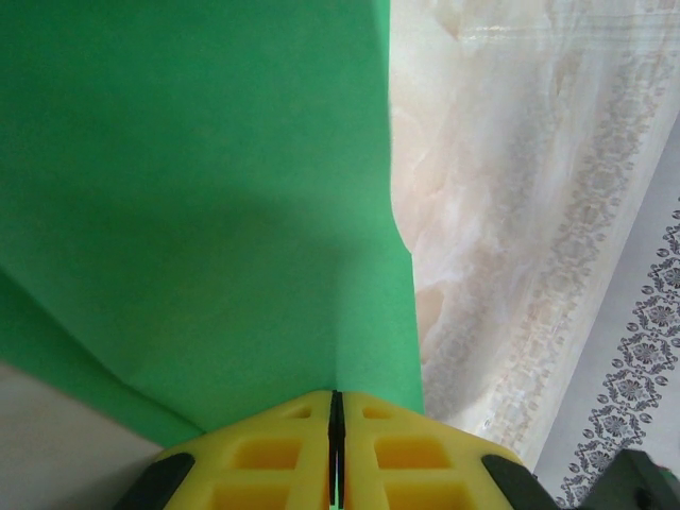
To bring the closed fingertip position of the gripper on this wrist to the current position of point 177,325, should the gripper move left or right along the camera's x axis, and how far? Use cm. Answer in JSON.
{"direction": "left", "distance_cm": 2.3}

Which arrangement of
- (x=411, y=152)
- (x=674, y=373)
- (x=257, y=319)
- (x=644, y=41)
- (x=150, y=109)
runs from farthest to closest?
1. (x=674, y=373)
2. (x=644, y=41)
3. (x=411, y=152)
4. (x=257, y=319)
5. (x=150, y=109)

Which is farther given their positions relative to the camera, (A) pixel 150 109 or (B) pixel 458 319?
(B) pixel 458 319

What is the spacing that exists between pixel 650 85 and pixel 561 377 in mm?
314

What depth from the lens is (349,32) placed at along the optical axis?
64mm

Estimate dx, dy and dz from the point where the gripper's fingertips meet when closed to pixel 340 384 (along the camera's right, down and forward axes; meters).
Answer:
(0.001, -0.006, 0.001)

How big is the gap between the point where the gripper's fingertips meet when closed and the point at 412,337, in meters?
0.030

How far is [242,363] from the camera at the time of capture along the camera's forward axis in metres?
0.072

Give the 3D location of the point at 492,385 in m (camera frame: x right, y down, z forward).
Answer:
(0.085, 0.068, 0.223)

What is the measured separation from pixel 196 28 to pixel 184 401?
5.3cm

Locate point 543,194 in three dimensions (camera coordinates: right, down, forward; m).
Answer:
(0.092, -0.028, 0.182)

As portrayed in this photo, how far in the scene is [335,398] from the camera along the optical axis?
0.086 m

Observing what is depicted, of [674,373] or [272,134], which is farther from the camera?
[674,373]

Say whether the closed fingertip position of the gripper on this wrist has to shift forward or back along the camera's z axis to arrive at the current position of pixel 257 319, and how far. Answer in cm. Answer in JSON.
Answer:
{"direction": "back", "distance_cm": 2.3}

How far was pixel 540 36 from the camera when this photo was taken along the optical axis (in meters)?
0.125

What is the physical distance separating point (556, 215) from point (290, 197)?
18.8cm

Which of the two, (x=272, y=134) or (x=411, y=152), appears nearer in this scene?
(x=272, y=134)

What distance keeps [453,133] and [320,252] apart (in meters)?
0.051

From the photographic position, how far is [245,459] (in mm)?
71

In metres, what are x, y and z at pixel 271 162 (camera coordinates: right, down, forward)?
(-0.009, -0.014, 0.062)

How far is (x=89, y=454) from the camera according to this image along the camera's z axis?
5.5 centimetres

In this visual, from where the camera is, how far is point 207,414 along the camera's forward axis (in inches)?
2.77

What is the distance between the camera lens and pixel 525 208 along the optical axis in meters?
0.168

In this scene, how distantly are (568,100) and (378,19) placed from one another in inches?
5.24

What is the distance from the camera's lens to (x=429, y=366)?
0.141 m

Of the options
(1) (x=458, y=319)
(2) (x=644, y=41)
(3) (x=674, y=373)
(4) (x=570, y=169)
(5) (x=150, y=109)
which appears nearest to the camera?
(5) (x=150, y=109)

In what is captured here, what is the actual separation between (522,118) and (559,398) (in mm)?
518
